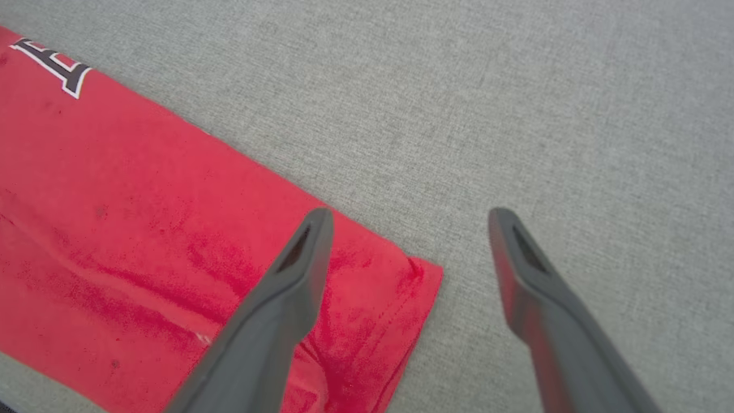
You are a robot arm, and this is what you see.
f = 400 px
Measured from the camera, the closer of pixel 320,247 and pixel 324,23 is pixel 320,247.
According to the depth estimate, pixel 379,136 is 219 millimeters from the camera.
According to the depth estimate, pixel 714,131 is 208 millimeters from the camera.
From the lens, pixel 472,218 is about 202 millimeters away.
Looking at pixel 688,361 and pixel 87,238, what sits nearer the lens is pixel 688,361.
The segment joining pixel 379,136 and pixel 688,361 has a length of 191 millimeters.
